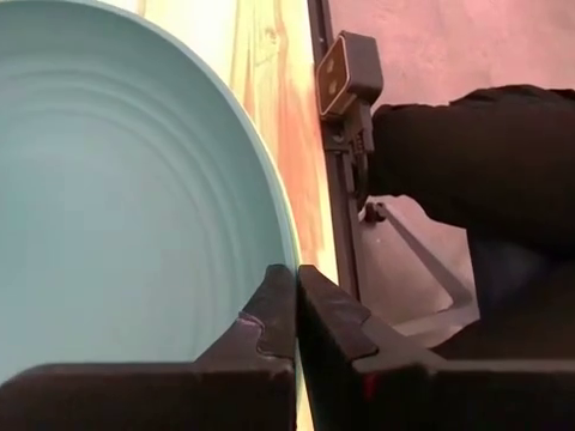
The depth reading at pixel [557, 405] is 1.5 inches.
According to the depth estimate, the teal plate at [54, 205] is 6.2 inches from the camera.
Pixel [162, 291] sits 6.0 inches from the camera.
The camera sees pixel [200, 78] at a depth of 5.6 inches.
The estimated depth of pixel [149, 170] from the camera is 6.2 inches.
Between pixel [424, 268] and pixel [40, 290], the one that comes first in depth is pixel [40, 290].
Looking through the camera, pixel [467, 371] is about 1.4 inches away.
